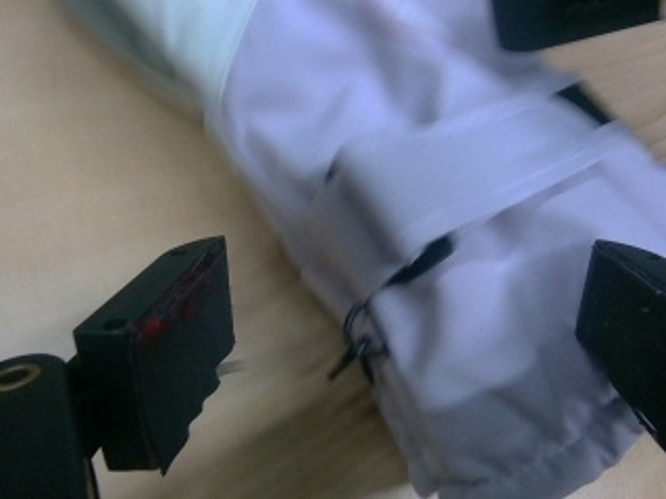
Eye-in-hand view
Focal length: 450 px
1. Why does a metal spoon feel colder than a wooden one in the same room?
Metal conducts heat away from your hand faster than wood does.
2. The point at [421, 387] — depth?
approx. 8.2 cm
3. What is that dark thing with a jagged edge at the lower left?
A black gripper jaw
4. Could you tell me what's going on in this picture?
A pale lilac fabric item that looks like a padded glove, with a strap across it, lies on a light wooden surface between black gripper jaws.
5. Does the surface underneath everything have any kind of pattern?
Yes, it has a light wood grain.
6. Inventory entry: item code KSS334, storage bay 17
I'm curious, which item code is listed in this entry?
The item code listed is KSS334.
